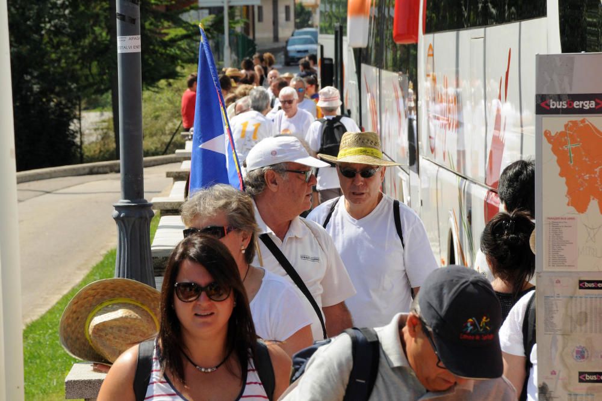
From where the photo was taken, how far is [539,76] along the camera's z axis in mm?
5261

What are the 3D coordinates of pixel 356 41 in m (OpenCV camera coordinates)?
(0.63, -1.79, 19.01)

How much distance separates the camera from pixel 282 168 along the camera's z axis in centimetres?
786

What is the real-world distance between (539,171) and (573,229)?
0.22m

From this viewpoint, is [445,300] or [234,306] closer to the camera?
[445,300]

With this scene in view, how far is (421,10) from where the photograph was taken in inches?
590

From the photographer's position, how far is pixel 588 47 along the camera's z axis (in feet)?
25.3

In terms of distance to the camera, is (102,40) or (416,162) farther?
(102,40)

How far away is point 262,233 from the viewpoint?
7555 millimetres

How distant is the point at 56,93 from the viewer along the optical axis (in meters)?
45.0

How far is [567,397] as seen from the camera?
531cm

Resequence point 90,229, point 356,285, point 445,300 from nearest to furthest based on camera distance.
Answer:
1. point 445,300
2. point 356,285
3. point 90,229

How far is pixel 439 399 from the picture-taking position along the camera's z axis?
13.5 ft

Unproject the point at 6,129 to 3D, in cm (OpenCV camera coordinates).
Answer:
(-152, -37, 871)

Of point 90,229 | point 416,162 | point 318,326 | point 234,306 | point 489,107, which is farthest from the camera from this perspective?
point 90,229

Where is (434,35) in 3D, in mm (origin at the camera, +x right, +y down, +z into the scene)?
(1092, -1345, 13759)

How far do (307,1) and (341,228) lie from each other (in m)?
49.3

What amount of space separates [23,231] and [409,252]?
1678 centimetres

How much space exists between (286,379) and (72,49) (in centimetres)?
4098

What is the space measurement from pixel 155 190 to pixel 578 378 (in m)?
26.8

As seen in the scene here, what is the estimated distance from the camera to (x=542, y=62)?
524 cm

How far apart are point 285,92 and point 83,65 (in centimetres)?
2504

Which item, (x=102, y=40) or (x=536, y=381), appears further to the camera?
(x=102, y=40)
